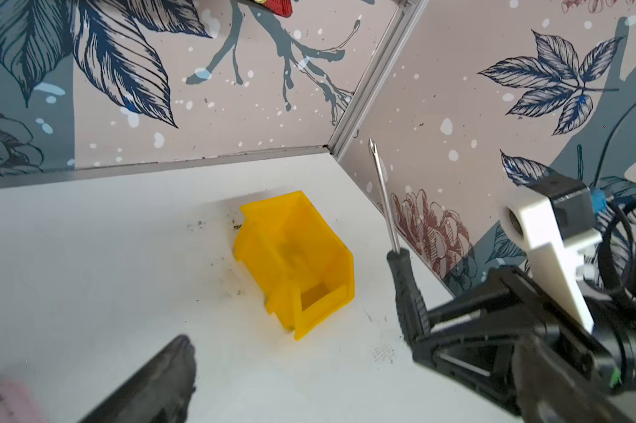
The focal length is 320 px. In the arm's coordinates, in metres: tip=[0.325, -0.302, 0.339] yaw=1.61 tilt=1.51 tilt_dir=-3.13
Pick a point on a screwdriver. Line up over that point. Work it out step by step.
Screwdriver: pixel (409, 301)
Where the gripper would land: below the picture
Offset right in the picture: about 0.075 m
Offset up in the picture: about 0.084 m
Picture right, in the arm's axes = (cos(yaw), sin(yaw)) = (cos(1.61), sin(1.61)) = (-0.039, 0.999)
Picture up, in the arm's axes = (-sin(yaw), cos(yaw)) = (-0.999, -0.039)
Move = offset right * picture right + offset up * picture up = 0.075 * (-0.039, 0.999) + 0.084 * (-0.999, -0.039) = (-0.087, 0.072) m
Target = tip + move = (0.325, -0.302) + (-0.087, 0.072) = (0.238, -0.230) m
Distance to move = sqrt((-0.087)^2 + 0.072^2) = 0.113 m
Lined up to begin with (within 0.02 m)? 0.113 >= 0.02, so no
